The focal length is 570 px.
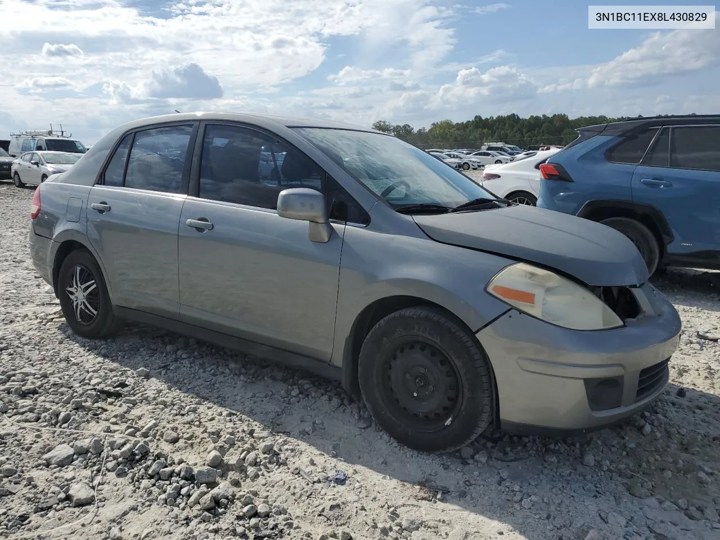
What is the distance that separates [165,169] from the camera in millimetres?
3883

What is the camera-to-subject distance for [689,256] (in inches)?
222

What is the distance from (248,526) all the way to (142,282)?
2087mm

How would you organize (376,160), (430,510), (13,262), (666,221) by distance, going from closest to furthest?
(430,510) < (376,160) < (666,221) < (13,262)

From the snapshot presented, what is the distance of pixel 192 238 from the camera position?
3.54m

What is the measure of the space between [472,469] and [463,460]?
8cm

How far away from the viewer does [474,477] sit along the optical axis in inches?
107

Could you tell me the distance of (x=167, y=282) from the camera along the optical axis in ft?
12.3

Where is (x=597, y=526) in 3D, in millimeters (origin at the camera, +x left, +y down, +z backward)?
(-977, 1058, -2361)

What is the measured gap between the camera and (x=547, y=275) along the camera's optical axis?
2590 mm

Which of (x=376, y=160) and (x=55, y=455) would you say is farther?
(x=376, y=160)

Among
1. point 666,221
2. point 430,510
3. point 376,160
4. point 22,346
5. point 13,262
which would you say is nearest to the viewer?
point 430,510

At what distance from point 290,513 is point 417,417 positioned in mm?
769

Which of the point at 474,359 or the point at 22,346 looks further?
the point at 22,346

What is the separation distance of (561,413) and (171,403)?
219 centimetres

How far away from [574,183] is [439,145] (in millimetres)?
57731

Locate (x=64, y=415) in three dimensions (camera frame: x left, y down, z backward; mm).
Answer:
(1625, 800, -3152)

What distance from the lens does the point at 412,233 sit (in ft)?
9.41

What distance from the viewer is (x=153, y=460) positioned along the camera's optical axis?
2752 mm

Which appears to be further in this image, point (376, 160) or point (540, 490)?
point (376, 160)

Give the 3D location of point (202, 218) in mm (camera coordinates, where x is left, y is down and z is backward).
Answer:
(963, -315, -3512)

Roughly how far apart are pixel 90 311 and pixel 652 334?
3750 mm

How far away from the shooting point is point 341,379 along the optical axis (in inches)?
122
